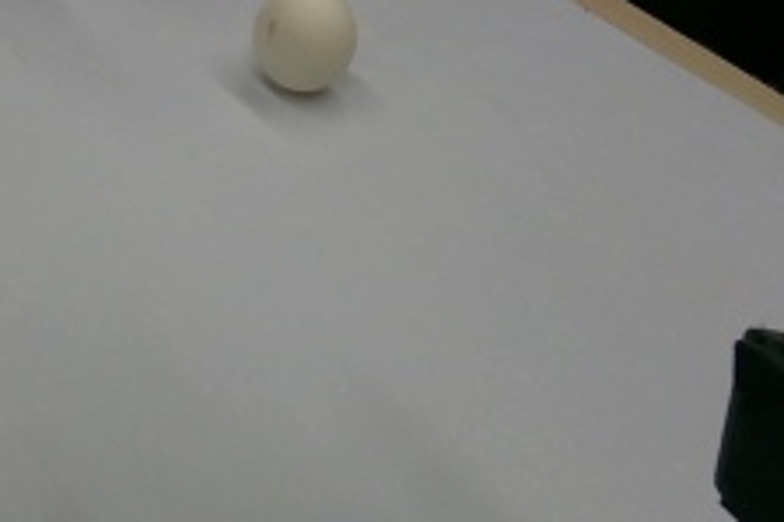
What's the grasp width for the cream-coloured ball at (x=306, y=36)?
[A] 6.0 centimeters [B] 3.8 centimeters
[B]
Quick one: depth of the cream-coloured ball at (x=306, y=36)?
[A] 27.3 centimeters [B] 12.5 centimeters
[A]
